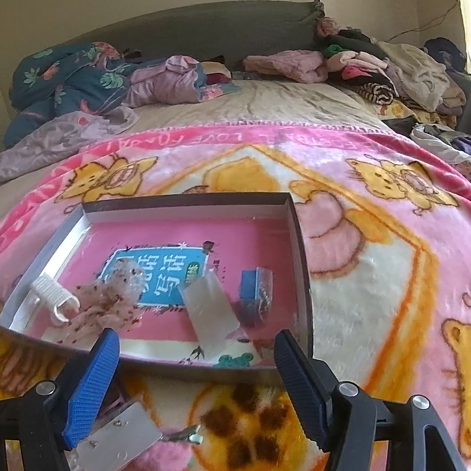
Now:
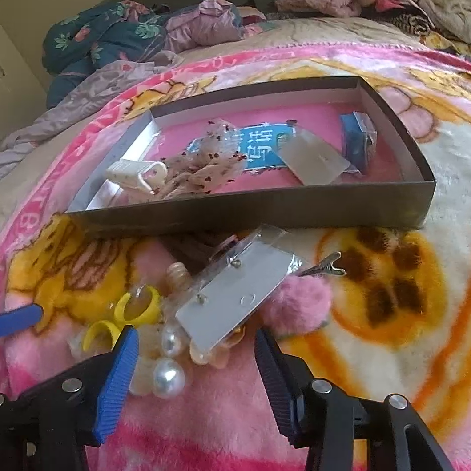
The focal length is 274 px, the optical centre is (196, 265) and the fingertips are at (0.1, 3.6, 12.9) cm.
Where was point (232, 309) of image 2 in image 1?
[112, 459]
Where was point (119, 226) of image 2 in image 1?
[38, 347]
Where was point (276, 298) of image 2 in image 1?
[143, 457]
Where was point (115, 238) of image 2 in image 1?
[38, 350]
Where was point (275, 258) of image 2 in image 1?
[146, 427]
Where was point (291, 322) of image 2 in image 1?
out of view
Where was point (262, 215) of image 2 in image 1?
[150, 371]
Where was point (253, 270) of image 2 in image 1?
[128, 434]
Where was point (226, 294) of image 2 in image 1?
[109, 444]
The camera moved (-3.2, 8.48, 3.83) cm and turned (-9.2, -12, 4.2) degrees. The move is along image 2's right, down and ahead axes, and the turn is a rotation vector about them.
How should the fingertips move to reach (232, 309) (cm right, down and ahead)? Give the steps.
Match in image 1: (112, 459)
Lens distortion: too large to triangulate
Depth ≈ 12.6 cm
Right of the camera = (x - centre x) × depth / focal length = (232 - 196) × 12.6 / 274 = 1.7 cm
Down from the camera = (y - centre y) × depth / focal length = (309 - 265) × 12.6 / 274 = 2.0 cm
Offset = (right, down, depth) - fingertips = (1.7, 2.0, 12.6) - (0.1, 3.6, 12.9) = (1.6, -1.6, -0.3) cm
Between the fingers? maybe
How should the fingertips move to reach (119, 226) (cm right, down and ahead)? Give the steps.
Match in image 1: (38, 347)
Lens distortion: too large to triangulate
Depth ≈ 22.9 cm
Right of the camera ≈ -6.7 cm
Down from the camera ≈ -3.4 cm
Offset = (right, down, depth) - fingertips = (-6.7, -3.4, 22.9) - (0.1, 3.6, 12.9) = (-6.8, -7.0, 10.0) cm
Between the fingers? no
